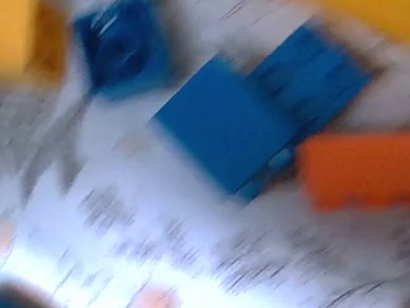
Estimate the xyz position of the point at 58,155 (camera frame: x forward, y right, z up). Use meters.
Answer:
(0.205, -0.062, -0.001)

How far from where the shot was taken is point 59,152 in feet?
0.674

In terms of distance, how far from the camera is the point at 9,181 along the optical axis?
207 millimetres

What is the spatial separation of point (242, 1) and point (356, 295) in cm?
12.4

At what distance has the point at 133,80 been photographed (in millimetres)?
179

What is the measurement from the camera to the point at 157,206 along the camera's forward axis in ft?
0.644

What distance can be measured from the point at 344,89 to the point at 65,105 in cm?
11.3

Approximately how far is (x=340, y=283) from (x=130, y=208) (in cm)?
8.8

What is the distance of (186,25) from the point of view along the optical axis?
0.204 m

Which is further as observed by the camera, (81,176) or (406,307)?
(81,176)

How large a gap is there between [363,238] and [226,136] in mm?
68

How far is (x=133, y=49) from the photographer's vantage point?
0.602 ft

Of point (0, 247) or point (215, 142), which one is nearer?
point (215, 142)

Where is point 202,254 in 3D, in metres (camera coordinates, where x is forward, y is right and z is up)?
(0.191, -0.001, -0.040)

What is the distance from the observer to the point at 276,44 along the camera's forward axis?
198 millimetres

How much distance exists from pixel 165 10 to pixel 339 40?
2.82 inches

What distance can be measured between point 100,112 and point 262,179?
0.256 ft

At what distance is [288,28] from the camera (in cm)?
19.8

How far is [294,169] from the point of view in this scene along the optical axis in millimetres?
190

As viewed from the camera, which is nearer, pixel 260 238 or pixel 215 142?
pixel 215 142

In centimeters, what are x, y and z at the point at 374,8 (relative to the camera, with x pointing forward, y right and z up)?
(16.0, 5.4, 4.6)
